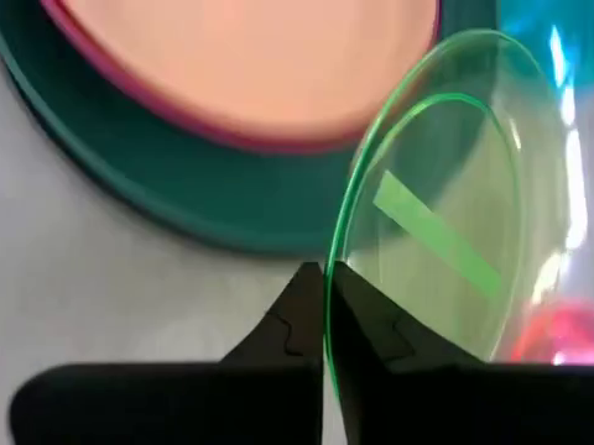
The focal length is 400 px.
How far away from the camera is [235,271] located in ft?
0.66

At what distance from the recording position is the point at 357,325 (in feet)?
0.24

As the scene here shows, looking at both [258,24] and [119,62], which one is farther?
[258,24]

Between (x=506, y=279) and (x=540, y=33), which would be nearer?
(x=506, y=279)

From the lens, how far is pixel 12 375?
0.16m

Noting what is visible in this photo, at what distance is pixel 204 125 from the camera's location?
0.495 ft

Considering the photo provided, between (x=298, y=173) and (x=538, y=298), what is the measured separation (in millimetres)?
214

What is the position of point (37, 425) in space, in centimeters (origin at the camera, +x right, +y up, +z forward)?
(-2.4, -1.9, 3.5)

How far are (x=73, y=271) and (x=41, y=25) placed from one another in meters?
0.10

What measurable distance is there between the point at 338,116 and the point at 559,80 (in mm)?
243

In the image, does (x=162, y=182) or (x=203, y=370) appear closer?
(x=203, y=370)

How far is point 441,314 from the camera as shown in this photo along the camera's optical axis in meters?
0.16

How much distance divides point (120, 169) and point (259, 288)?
3.56 inches

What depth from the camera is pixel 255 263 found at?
0.680ft

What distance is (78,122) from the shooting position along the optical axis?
0.484ft

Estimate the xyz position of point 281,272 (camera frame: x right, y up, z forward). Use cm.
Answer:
(-0.8, -2.7, 21.3)

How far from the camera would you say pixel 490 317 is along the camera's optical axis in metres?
0.18
